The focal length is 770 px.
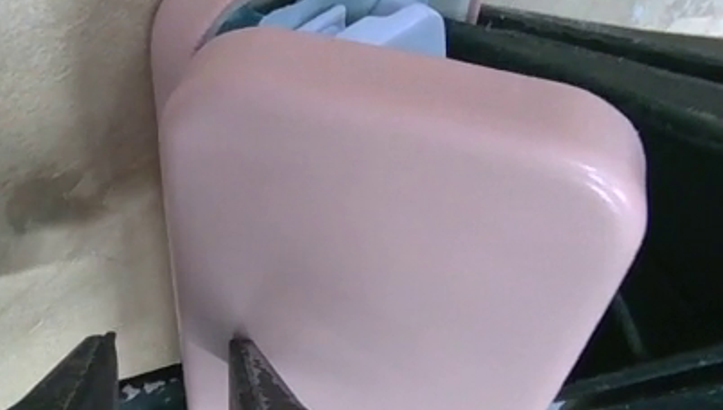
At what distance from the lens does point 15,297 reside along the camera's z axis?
15.1 cm

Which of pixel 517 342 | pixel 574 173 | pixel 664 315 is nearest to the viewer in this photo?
pixel 574 173

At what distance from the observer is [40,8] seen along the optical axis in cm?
11.2

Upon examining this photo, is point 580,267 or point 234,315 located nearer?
point 580,267

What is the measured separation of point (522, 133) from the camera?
10.3 cm

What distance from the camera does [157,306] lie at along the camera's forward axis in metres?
0.188

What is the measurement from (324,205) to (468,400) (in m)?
0.044

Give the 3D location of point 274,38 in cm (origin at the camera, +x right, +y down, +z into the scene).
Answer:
(-1.3, -2.4, 11.1)

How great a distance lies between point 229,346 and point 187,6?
0.061 metres

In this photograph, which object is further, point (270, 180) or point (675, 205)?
point (675, 205)

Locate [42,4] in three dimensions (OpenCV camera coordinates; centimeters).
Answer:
(-4.9, -3.1, 11.2)

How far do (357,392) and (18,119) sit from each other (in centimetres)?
7.8

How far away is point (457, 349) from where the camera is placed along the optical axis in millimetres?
128

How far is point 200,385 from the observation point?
16.1 centimetres

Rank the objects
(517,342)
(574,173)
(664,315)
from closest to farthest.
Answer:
(574,173)
(517,342)
(664,315)

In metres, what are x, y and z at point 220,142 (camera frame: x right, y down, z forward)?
(-0.021, -0.009, 0.113)

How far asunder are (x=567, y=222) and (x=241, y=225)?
49mm

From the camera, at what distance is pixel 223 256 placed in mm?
130

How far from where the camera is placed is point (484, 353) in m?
0.126

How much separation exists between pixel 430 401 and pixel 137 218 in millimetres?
71

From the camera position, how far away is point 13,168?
12.9 centimetres

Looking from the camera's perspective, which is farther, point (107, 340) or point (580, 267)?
point (107, 340)
